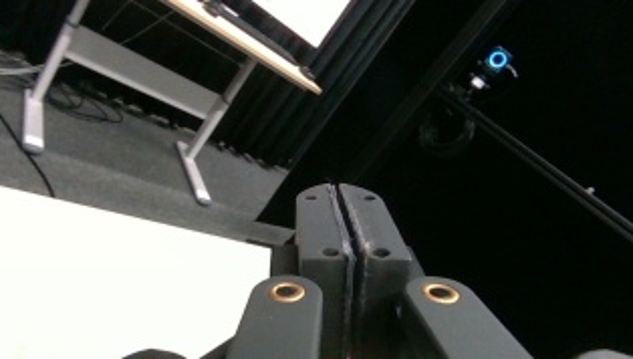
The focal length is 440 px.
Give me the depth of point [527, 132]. 1.54 m
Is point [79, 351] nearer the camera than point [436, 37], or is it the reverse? Point [79, 351]
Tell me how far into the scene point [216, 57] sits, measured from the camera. 2.24 m
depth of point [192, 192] 2.05 m
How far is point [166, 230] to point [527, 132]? 1.38 m
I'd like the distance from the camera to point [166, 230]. 0.52 m
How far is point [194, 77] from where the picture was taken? 2.27 m
